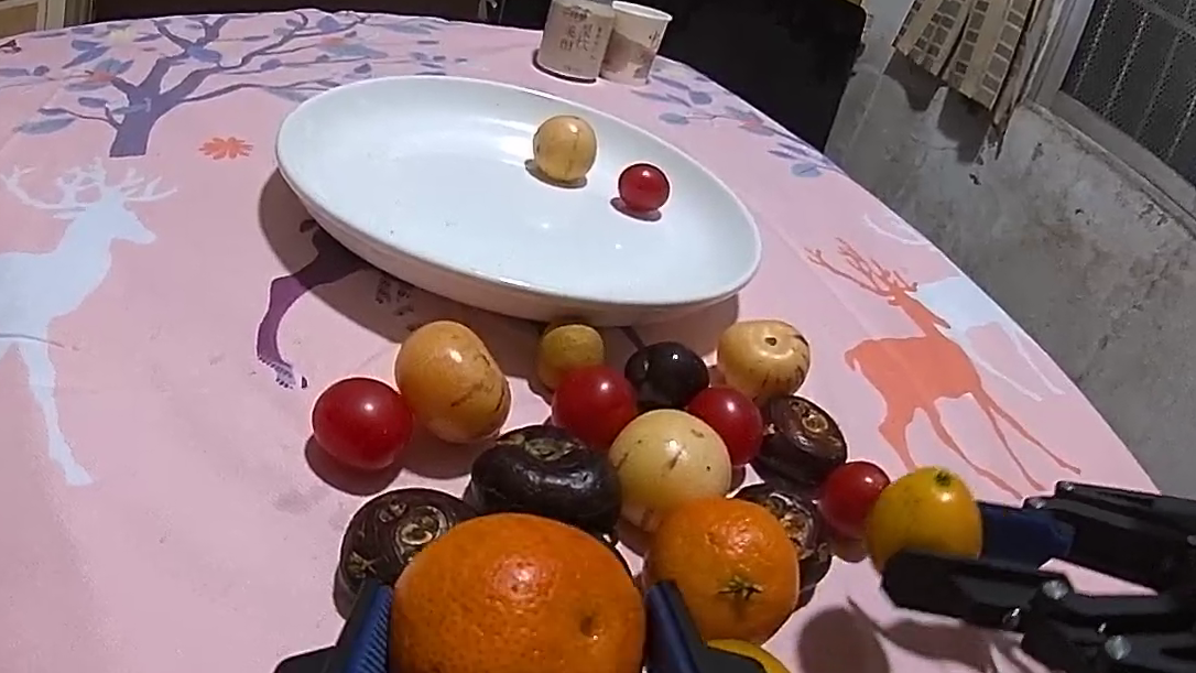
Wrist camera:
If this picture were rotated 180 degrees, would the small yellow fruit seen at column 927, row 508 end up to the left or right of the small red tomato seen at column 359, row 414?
left
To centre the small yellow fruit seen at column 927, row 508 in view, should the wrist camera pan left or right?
right
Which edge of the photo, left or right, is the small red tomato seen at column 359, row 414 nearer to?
left
